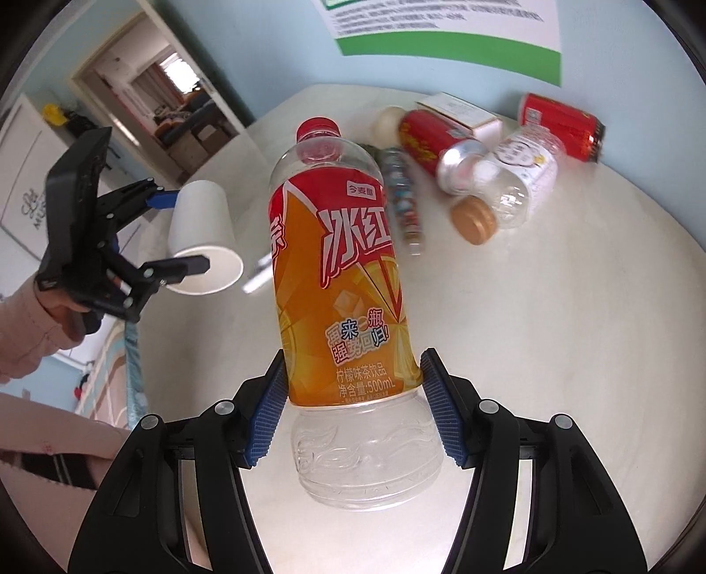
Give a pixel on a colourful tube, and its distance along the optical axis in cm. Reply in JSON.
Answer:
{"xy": [404, 198], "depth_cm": 25.0}

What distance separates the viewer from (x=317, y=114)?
1.539 ft

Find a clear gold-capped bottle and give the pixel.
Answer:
(516, 186)

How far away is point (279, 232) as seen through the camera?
124 millimetres

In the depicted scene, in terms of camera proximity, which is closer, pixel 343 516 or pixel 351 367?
pixel 351 367

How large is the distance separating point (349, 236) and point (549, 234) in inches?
7.72

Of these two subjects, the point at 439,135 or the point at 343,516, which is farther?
the point at 439,135

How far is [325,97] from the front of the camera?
50.5 cm

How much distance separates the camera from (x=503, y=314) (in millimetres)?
187

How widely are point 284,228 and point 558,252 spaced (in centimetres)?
21.9

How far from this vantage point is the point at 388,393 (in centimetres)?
10.2

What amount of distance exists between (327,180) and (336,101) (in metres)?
0.487

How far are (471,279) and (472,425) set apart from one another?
0.511 feet

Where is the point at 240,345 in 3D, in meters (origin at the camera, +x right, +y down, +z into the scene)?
(-0.126, 0.059, 0.271)

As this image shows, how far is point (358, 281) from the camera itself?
0.111 meters

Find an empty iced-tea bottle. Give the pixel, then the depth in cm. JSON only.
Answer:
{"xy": [339, 282], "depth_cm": 11.0}

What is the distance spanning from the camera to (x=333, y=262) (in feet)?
0.369

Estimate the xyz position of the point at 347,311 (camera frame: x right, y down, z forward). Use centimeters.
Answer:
(-0.4, 0.8, 10.7)

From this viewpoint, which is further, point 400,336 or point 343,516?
point 343,516

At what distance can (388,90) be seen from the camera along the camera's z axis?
0.419m
